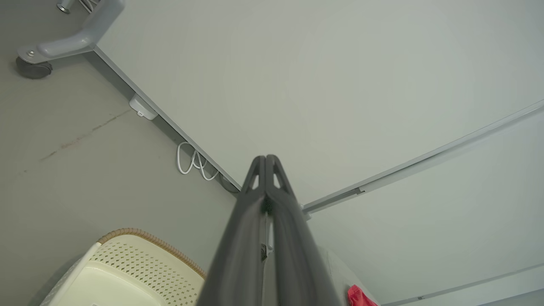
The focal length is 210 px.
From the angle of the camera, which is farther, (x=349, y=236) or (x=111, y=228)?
(x=349, y=236)

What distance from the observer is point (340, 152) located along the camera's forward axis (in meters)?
0.789

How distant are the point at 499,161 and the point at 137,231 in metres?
1.202

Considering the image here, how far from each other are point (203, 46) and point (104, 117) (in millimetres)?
365

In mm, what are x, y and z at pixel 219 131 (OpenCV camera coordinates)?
(-193, -55, 753)

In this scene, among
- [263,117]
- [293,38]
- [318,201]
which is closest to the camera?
[293,38]

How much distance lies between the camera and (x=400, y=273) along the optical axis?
1.217 metres

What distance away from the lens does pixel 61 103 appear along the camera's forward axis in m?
0.520

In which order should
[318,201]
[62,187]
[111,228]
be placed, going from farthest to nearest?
1. [318,201]
2. [111,228]
3. [62,187]

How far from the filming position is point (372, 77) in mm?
636

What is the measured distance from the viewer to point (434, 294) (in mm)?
1298

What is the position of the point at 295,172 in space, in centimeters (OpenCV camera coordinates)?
(9.2, 10.3, 84.7)

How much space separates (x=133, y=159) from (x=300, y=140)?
0.549 m

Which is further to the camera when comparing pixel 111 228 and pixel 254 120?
pixel 254 120

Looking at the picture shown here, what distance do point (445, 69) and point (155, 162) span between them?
0.964m

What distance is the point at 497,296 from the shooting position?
115.8 centimetres

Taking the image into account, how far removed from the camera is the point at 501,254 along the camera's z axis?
1.068m

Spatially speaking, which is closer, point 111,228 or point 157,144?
point 111,228

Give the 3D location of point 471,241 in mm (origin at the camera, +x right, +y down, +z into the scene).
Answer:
(1024, 486, 1022)

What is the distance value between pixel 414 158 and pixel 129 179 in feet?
3.214

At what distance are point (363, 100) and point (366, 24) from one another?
0.727 feet

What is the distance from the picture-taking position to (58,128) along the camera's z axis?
0.490 meters

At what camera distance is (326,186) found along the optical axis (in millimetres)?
885
